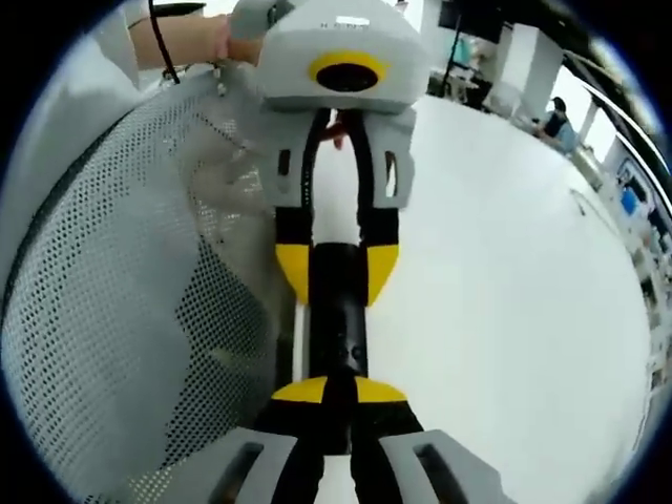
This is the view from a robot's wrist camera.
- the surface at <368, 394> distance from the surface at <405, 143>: 134 millimetres.
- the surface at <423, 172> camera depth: 251 millimetres.
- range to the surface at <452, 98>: 1382 millimetres.
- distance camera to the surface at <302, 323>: 155 millimetres.
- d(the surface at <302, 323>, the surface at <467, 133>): 490 millimetres.
